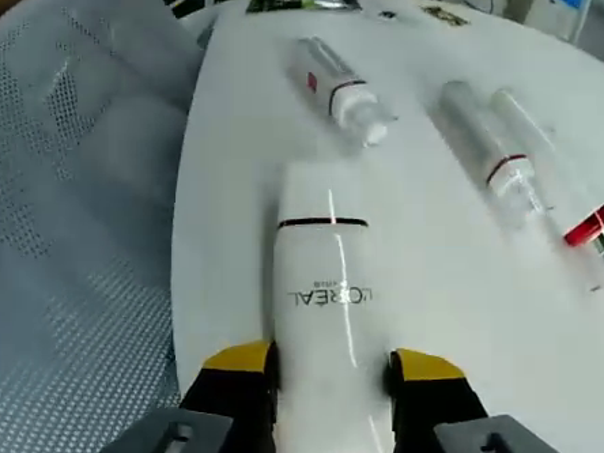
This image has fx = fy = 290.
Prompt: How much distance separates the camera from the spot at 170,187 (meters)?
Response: 0.171 meters

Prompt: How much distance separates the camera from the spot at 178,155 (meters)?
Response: 0.186 meters

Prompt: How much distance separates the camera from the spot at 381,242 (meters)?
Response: 0.149 meters

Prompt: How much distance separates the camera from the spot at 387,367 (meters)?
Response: 0.098 meters

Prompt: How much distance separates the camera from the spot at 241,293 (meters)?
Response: 0.138 meters

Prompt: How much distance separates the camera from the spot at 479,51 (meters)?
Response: 0.264 meters

